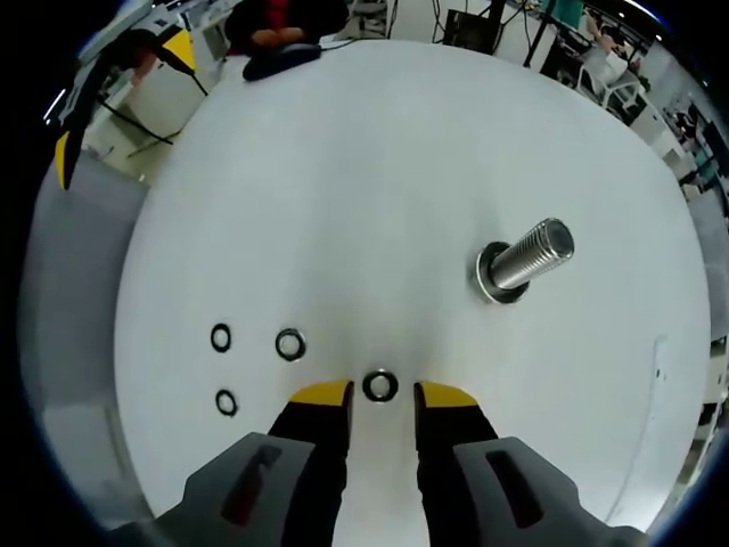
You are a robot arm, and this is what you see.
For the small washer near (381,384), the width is 0.02m.
